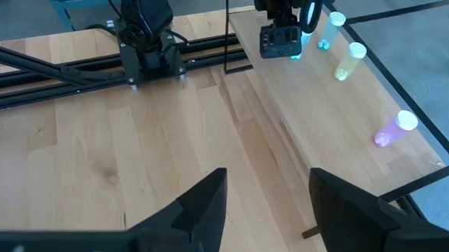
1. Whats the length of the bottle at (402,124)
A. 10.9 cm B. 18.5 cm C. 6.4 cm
C
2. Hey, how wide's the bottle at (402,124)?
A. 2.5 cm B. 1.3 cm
A
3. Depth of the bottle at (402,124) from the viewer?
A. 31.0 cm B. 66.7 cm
A
